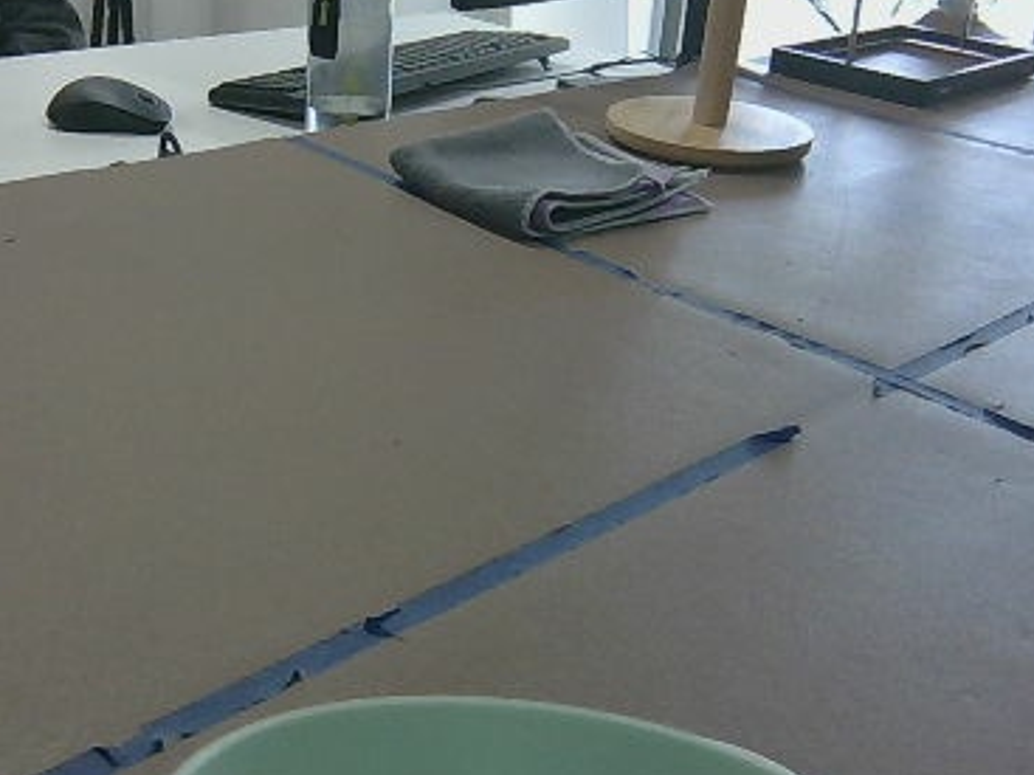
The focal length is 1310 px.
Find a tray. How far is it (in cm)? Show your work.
Location: (905, 66)
Edge pixels: (798, 45), (1012, 83)
Apparent span = sqrt((1012 - 798)**2 + (83 - 45)**2) = 217 px
Real span ~ 16.8 cm
Depth = focal length * real span / apparent span = 1310 * 16.8 / 217 = 101.4 cm
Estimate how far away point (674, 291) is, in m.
0.587
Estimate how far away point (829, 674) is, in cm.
34.1
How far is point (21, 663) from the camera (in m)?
0.328
